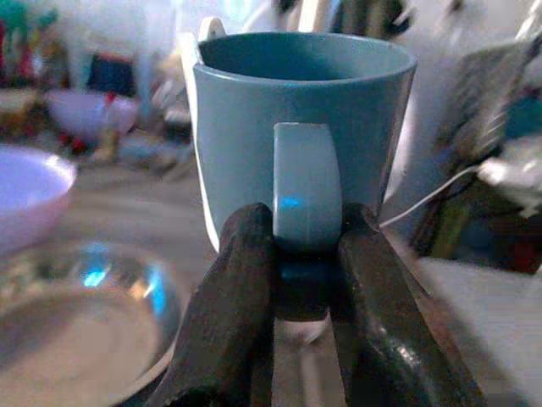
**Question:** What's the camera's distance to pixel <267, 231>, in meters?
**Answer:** 0.078 meters

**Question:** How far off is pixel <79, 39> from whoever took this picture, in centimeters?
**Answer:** 68.5 centimeters

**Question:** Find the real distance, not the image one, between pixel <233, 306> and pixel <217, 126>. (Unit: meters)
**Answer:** 0.062 meters

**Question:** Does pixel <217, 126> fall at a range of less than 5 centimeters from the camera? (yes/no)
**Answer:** no

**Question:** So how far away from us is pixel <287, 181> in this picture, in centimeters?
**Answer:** 7.7 centimeters

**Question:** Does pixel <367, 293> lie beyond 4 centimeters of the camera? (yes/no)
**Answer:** yes

